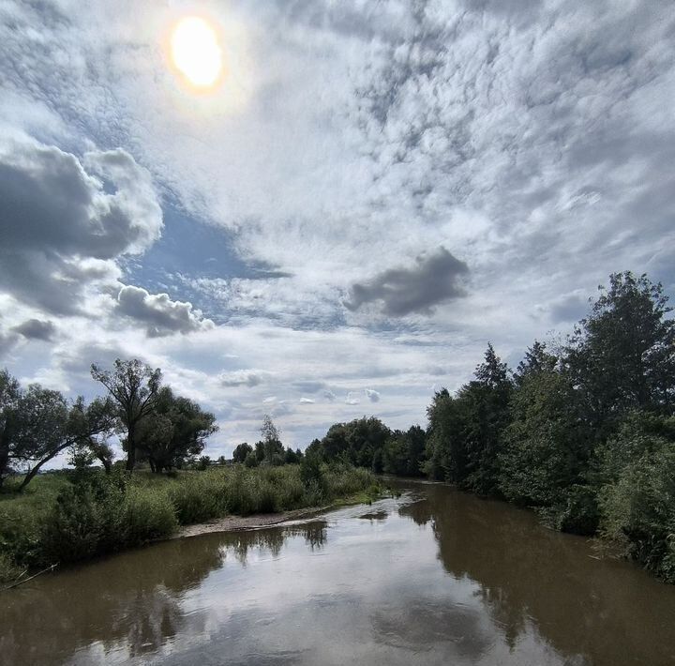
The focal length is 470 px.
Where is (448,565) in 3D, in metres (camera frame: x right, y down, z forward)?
(3.48, 7.26, 14.68)

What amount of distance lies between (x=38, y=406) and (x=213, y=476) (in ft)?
58.5

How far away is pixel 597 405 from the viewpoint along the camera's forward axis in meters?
22.3

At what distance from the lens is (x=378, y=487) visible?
140ft

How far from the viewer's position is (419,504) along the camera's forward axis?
1307 inches

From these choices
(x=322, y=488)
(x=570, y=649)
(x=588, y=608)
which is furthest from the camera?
(x=322, y=488)

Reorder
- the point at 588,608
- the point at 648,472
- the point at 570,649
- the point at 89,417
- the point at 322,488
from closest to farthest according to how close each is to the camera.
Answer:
the point at 570,649
the point at 588,608
the point at 648,472
the point at 322,488
the point at 89,417

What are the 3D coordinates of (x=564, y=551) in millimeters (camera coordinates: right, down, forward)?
(8192, 7854, 16906)

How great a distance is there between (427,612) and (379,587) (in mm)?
2216

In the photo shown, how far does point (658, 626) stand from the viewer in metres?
9.48

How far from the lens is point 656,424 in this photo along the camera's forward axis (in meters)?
16.9

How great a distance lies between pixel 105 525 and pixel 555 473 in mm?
18976

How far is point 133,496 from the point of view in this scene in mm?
18531

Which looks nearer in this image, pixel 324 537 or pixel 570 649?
pixel 570 649

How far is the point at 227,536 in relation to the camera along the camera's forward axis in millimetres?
21062

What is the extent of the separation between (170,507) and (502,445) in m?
23.3

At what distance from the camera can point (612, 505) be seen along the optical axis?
14844 mm

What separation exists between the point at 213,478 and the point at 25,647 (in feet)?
60.0

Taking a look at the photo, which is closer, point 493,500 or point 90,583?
point 90,583

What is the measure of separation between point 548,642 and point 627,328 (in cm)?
1709

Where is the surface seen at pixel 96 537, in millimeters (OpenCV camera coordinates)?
(-8296, 7040, 16125)

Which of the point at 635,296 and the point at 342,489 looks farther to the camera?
the point at 342,489

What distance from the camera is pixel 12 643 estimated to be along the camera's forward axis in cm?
973
